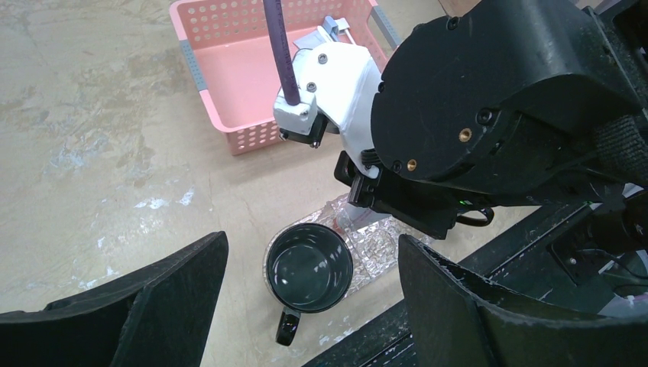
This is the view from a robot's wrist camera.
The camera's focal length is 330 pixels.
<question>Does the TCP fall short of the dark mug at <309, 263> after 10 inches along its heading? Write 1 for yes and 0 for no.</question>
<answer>0</answer>
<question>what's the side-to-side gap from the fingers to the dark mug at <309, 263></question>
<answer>0.7 inches left</answer>
